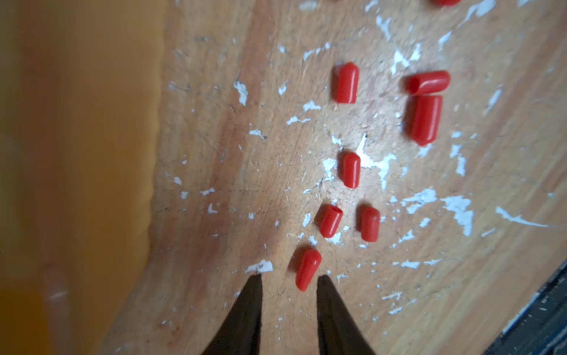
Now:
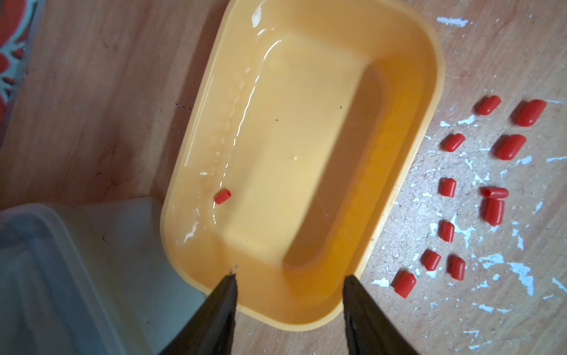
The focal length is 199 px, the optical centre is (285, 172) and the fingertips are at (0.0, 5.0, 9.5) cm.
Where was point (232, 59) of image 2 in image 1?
out of view
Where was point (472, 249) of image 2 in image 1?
[392, 190]
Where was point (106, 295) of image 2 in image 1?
out of view
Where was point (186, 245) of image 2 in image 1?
out of view
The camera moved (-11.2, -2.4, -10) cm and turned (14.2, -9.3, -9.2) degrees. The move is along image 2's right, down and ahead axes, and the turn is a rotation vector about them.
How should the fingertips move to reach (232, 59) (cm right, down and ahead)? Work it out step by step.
In image 1: out of view, so can't triangulate
Depth ≈ 18.0 cm
Right of the camera ≈ -4.9 cm
Down from the camera ≈ -9.6 cm
From the fingertips = (right, down, depth) − fingertips = (-4.9, -9.6, 18.0) − (0.0, 5.0, 9.5) = (-4.9, -14.6, 8.5) cm
Between the fingers? no
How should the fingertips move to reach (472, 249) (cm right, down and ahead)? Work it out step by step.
In image 1: (392, 190)
Lens distortion: small
With the camera's turn undone = (392, 190) rotated by (-14.2, 9.3, 9.2) degrees = (438, 271)
Disparity in x = 438 − 472 = -34 px
Pixels from centre = 438 − 285 = 153 px
Depth = (focal length × move right − pixels from centre × move ahead) / disparity = (199 × (-11.2) − 153 × (-10)) / (-34) = (-2228.8 − (-1530)) / (-34) = -698.8 / (-34) = 20.6 cm
Right of the camera ≈ 19.4 cm
Down from the camera ≈ 7.5 cm
From the fingertips = (right, down, depth) − fingertips = (19.4, 7.5, 20.6) − (0.0, 5.0, 9.5) = (19.4, 2.5, 11.1) cm
Between the fingers? no
